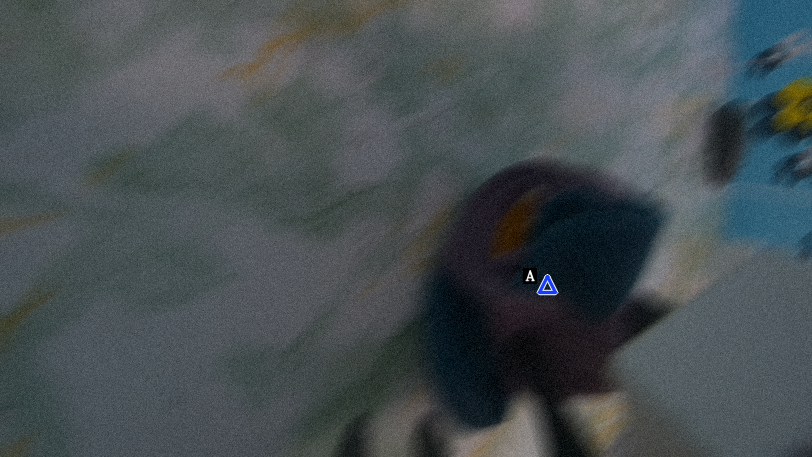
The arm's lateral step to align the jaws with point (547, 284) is 5.1 cm right.
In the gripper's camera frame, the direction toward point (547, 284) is up.
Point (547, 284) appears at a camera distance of 12.1 cm.
